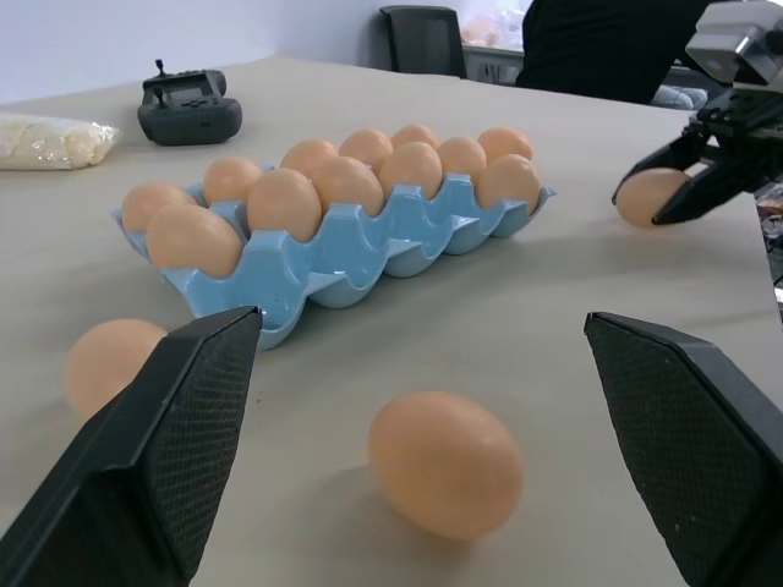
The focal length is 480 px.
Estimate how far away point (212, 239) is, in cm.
22.4
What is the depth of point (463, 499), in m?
0.128
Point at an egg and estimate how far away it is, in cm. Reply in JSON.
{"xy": [444, 459], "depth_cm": 13.2}
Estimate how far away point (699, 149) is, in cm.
32.7
